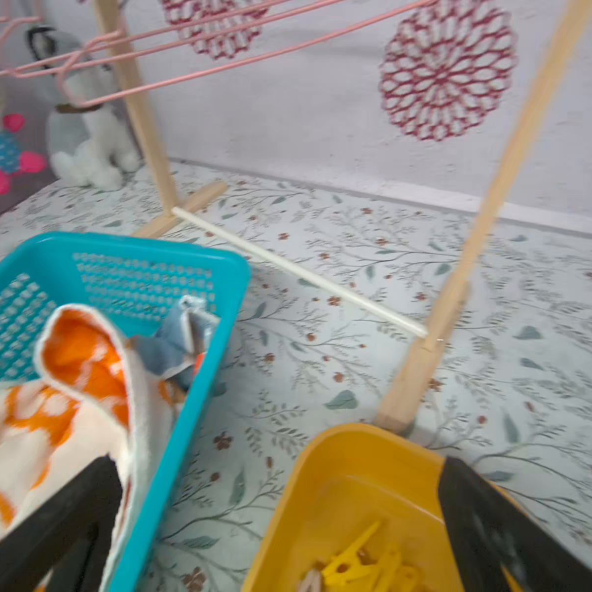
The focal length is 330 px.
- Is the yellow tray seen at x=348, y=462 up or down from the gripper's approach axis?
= down
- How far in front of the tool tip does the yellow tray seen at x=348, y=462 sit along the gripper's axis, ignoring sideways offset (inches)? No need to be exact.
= 5
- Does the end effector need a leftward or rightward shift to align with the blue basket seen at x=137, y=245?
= left
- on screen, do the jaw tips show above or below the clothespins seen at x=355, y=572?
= Above
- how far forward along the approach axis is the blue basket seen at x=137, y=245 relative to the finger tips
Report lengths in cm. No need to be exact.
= 27
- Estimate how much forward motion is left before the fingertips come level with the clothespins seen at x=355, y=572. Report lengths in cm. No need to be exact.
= 7
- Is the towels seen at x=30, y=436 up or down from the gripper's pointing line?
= down
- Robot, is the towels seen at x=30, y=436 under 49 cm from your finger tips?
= Yes
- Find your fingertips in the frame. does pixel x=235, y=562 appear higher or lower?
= Lower
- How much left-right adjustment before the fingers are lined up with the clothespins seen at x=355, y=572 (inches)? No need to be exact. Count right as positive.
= 2
